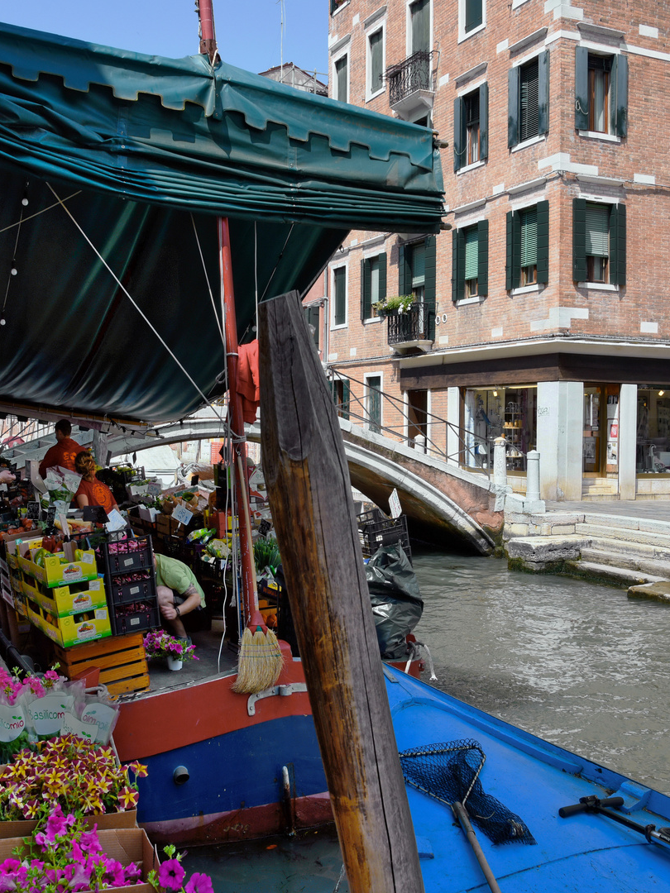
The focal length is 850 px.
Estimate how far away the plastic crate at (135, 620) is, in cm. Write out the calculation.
Endpoints: (111, 622), (159, 614)
Real size ~ 23.0 cm
Size in the image = sqrt((159 - 111)**2 + (622 - 614)**2) = 49 px
Distance from the camera = focal length * real size / size in the image = 850 * 23.0 / 49 = 399.0 cm
